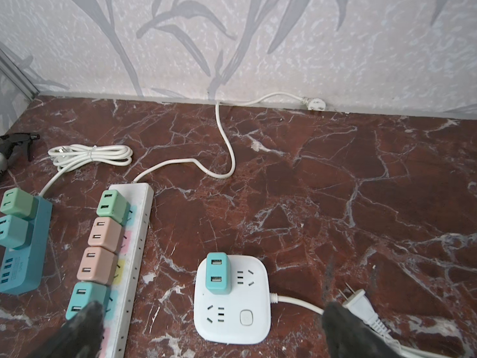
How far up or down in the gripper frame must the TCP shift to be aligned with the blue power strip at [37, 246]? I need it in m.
The gripper's vertical error to the blue power strip at [37, 246], expressed in its own frame, is 0.178 m down.
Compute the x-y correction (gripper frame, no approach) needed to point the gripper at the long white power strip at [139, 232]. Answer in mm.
The sideways and vertical offset from the gripper's axis to the long white power strip at [139, 232] is 111 mm left and 136 mm down.
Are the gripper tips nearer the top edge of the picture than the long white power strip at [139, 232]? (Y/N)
N.
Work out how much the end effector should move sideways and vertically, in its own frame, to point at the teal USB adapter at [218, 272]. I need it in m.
The alignment correction needed for the teal USB adapter at [218, 272] in the gripper's frame is 0.012 m right and 0.117 m down.
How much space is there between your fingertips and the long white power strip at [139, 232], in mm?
Estimated at 285 mm.
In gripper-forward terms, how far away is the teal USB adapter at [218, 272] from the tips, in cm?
About 12.9 cm.
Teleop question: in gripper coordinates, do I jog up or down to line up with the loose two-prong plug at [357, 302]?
To aim directly at the loose two-prong plug at [357, 302], the end effector must shift, in its own frame, down.
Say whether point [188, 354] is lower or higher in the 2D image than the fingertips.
Point [188, 354] is lower in the 2D image.
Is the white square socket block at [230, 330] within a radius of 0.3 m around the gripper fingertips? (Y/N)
Y
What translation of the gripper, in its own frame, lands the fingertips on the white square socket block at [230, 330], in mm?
Move the gripper 27 mm right, 183 mm down and 106 mm forward.
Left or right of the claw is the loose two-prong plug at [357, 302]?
Going by the photo, right.
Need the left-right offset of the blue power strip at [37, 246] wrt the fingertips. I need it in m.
Looks like 0.300 m left.
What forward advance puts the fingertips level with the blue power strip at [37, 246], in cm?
24.5 cm more.
